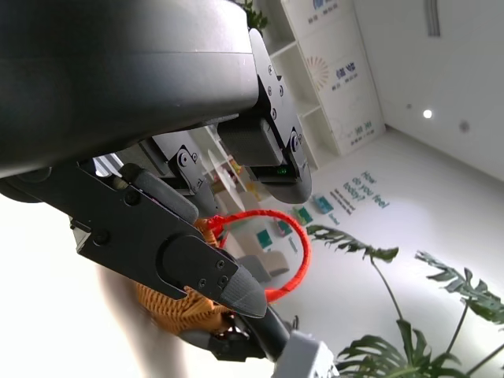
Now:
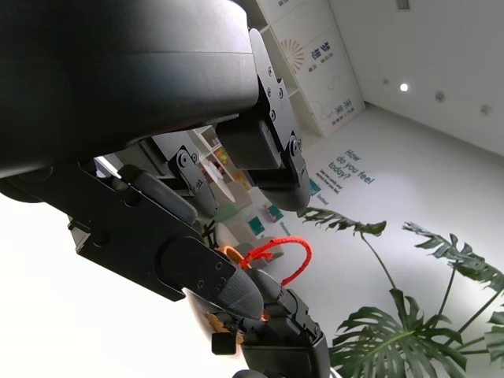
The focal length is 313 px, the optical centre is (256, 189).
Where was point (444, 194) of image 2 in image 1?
[461, 227]
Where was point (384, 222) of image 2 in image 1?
[396, 248]
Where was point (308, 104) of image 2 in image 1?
[328, 122]
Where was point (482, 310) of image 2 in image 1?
[494, 354]
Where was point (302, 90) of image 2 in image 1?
[323, 108]
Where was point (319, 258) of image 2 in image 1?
[325, 279]
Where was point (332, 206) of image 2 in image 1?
[343, 227]
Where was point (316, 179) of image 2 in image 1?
[329, 197]
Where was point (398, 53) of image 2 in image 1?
[425, 79]
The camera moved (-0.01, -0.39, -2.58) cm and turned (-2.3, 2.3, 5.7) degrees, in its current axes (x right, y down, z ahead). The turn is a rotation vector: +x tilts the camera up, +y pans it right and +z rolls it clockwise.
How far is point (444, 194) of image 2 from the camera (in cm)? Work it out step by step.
Match in image 1: (461, 227)
Lens distortion: small
With the camera's turn undone = (461, 227) rotated by (2.3, -2.3, -5.7) degrees = (445, 194)
Parallax in x = 445 - 444 = 1 px, too small to triangulate
Depth by eye: about 280.4 cm
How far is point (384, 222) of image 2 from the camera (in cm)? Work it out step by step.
Match in image 1: (396, 248)
Lens distortion: small
With the camera's turn undone = (396, 248) rotated by (2.3, -2.3, -5.7) degrees = (385, 221)
Parallax in x = 385 - 384 = 1 px, too small to triangulate
Depth by eye: about 209.1 cm
